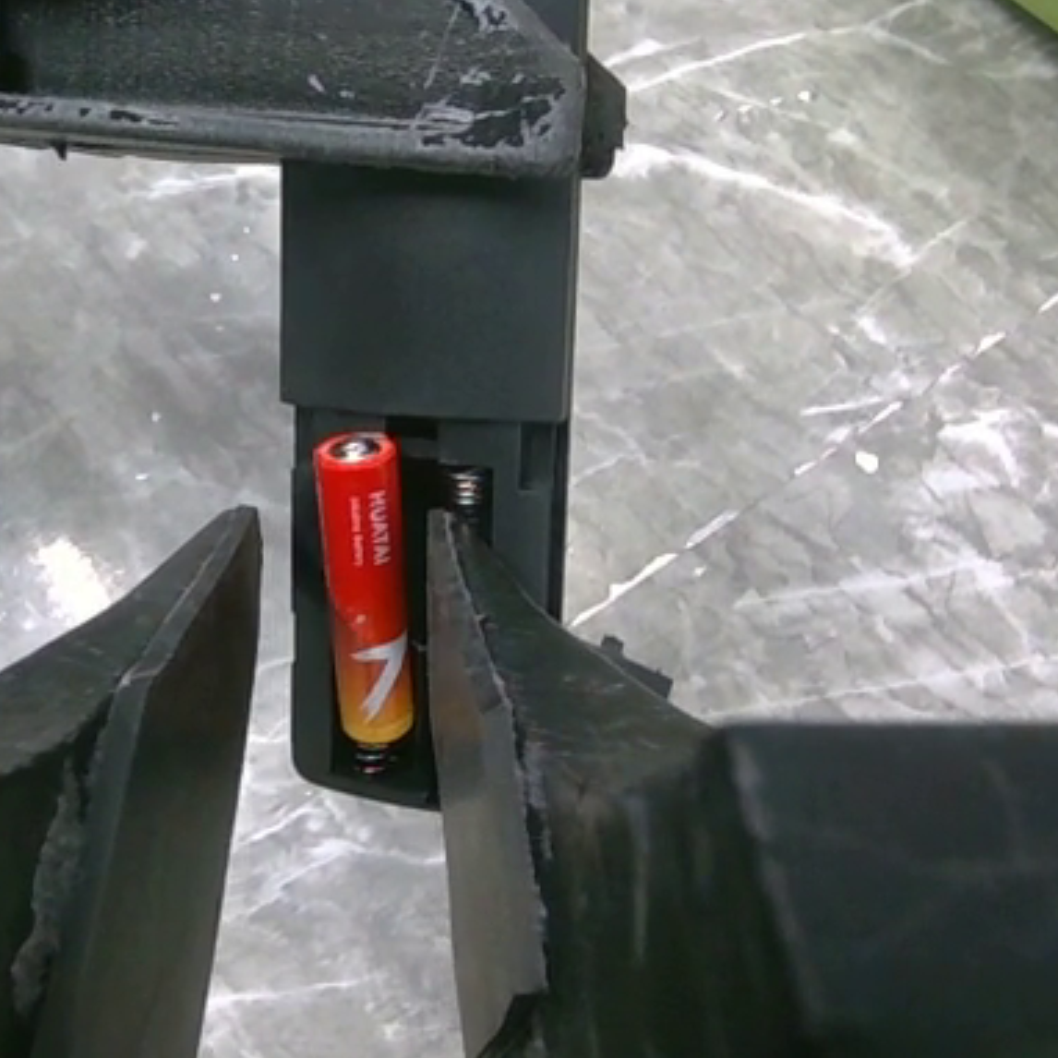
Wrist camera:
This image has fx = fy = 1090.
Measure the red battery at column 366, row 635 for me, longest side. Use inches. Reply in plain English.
The longest side of the red battery at column 366, row 635 is approximately 1.7 in.
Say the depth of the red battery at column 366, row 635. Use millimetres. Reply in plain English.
From where the picture was taken, the red battery at column 366, row 635 is about 141 mm away.
